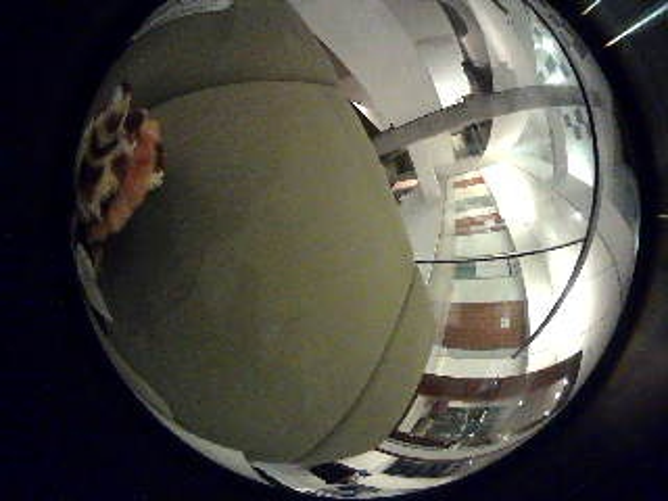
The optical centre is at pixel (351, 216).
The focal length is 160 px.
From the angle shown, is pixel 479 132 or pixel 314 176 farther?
pixel 479 132

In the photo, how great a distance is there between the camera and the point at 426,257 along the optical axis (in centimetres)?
259.2

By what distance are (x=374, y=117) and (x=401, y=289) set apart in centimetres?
551.0

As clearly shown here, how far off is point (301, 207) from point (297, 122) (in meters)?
0.129

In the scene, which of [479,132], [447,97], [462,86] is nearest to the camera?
[462,86]

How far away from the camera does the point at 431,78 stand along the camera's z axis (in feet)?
9.283

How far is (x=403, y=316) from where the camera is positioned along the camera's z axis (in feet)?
1.221

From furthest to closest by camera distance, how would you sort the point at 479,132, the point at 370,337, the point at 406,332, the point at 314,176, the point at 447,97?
1. the point at 479,132
2. the point at 447,97
3. the point at 406,332
4. the point at 370,337
5. the point at 314,176

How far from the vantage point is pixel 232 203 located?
4.95 inches

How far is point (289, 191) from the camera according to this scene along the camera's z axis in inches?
7.07

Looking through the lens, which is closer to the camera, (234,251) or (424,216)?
(234,251)

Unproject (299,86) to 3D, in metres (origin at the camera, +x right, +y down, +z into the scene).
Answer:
(-0.093, -0.214, 0.212)

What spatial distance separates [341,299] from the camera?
8.44 inches

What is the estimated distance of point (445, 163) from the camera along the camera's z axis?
5533 mm

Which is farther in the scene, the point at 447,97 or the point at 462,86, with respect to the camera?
the point at 447,97

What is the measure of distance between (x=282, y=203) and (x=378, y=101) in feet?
16.079

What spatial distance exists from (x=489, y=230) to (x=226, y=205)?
4580 mm

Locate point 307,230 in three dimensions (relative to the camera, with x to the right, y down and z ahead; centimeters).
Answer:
(-5.8, 2.4, 19.2)

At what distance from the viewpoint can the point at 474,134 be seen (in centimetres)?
508.6

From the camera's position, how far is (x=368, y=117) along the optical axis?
4.713 m

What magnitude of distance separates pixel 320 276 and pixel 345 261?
52 mm

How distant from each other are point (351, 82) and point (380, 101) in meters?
1.088

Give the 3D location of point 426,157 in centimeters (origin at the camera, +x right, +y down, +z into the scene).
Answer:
(230.8, -171.4, 449.9)
